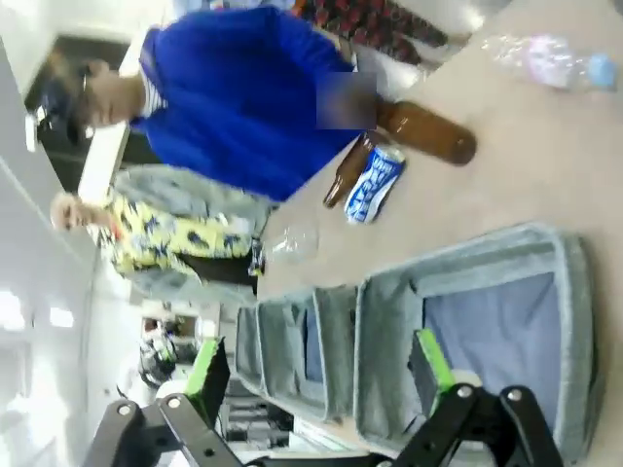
[request] What's the camera depth reading for point [213, 218]? No need to be exact.
[reply] 122 centimeters.
[request] Please report the distance between the lens and point [285, 240]. No need to be exact.
[reply] Looks like 100 centimeters.
[request] Seen from the camera, which is farther off, point [597, 192] or point [522, 402]?
[reply] Point [597, 192] sits farther back.
[request] From where this photo was taken, how far away is point [340, 255]? No need to be exact.
[reply] Looks like 70 centimeters.
[request] Quick one: depth of point [442, 137]? No need to be exact.
[reply] Estimated at 39 centimeters.
[request] Point [466, 126] — depth? No need to be exact.
[reply] Its depth is about 42 centimeters.
